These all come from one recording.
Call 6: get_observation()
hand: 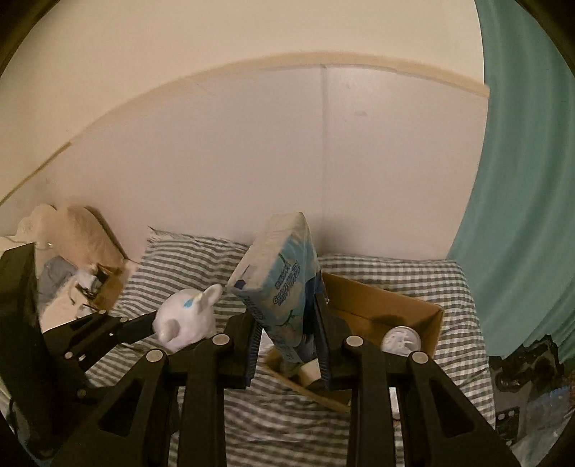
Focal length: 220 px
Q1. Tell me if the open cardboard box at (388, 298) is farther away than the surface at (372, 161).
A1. no

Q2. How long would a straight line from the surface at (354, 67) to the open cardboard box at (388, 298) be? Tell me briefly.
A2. ~39.0 centimetres

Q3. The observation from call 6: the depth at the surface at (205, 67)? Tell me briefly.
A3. Estimated at 31.4 centimetres.

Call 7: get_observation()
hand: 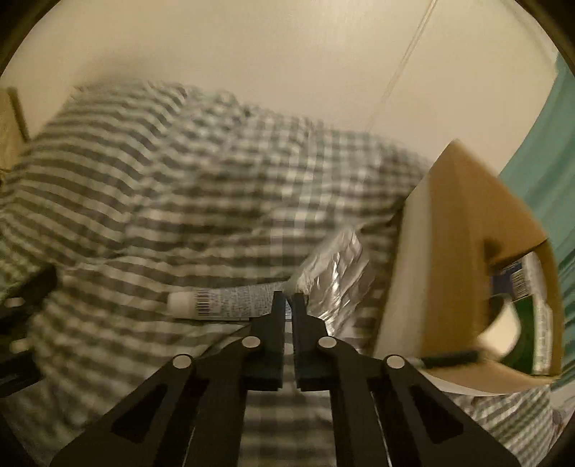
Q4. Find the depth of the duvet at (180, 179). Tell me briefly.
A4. It's about 18.1 centimetres away.

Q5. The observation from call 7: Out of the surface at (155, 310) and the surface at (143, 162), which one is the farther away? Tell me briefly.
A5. The surface at (143, 162), it's more distant.

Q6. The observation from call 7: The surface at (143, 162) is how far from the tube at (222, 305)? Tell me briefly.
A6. My estimate is 15.1 centimetres.

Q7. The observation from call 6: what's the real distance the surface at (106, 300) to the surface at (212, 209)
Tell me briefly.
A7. 57.6 centimetres or so.

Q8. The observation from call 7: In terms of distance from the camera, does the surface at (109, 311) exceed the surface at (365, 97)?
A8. no

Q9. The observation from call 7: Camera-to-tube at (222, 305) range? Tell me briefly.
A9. Approximately 14.6 centimetres.

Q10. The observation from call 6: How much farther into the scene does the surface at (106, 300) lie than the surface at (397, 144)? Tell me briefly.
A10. Roughly 25.6 centimetres.

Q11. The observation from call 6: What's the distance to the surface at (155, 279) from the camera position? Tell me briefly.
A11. The surface at (155, 279) sits about 48.3 centimetres away.

